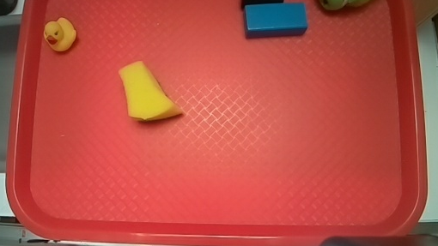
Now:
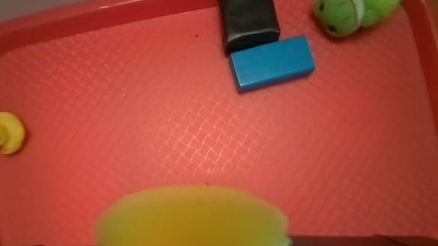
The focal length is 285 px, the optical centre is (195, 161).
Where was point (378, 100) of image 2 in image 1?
[354, 63]
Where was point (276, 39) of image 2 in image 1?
[281, 1]
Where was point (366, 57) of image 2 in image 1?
[350, 30]
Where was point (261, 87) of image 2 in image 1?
[264, 36]
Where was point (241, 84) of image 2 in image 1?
[249, 28]
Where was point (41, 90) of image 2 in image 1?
[95, 10]
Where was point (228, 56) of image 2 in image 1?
[243, 8]
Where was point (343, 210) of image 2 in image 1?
[312, 140]
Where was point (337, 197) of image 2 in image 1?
[309, 130]
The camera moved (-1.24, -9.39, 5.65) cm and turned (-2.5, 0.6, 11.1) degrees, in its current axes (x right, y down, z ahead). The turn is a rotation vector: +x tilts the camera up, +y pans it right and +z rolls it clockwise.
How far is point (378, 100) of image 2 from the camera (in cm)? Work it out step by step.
Match in image 1: (354, 63)
Lens distortion: too large to triangulate
Depth by eye ≈ 22.6 cm
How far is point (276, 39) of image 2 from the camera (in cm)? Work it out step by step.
Match in image 1: (281, 1)
Lens distortion: too large to triangulate
Depth by eye ≈ 21.7 cm
